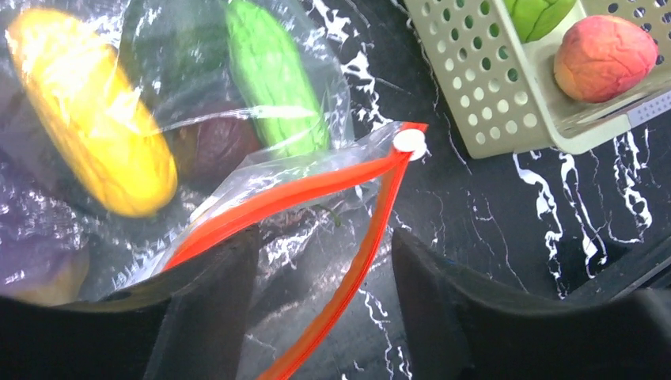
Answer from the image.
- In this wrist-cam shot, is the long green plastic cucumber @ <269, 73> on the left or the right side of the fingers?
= left
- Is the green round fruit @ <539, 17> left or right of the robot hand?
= right
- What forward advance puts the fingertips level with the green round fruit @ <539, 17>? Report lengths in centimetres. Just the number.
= 17.8
